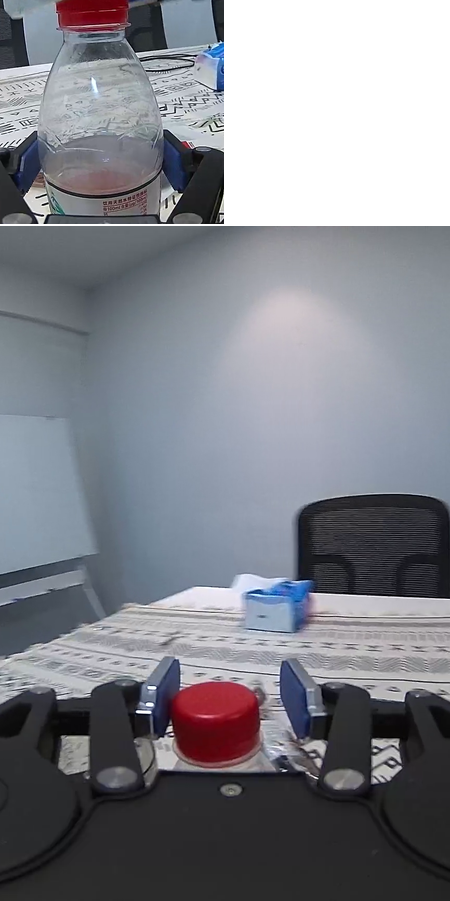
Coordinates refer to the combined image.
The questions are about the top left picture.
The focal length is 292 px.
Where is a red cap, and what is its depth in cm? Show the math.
Position in the image: (92, 8)
Endpoints: (56, 8), (128, 4)
Size in pixels = √((128 - 56)² + (8 - 4)²) = 72 px
True size ≈ 3.0 cm
Distance = focal length · true size / size in pixels = 292 · 3.0 / 72 = 12.2 cm
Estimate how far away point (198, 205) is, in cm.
6.8
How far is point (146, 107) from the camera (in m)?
0.122
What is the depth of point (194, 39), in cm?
196.8
